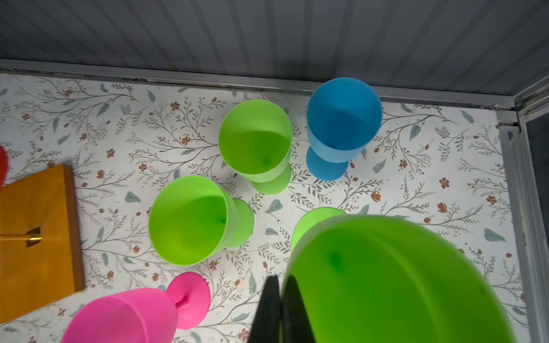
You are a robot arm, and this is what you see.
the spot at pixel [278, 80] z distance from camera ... 0.460 meters
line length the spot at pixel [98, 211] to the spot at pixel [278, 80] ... 0.406 meters
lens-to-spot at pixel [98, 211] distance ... 0.422 meters
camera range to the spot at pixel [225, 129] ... 0.258 meters
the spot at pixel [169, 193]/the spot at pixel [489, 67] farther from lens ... the spot at pixel [489, 67]
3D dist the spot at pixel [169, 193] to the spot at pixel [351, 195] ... 0.281 meters
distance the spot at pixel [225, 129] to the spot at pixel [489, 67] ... 0.448 meters
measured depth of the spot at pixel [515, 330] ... 0.326 meters
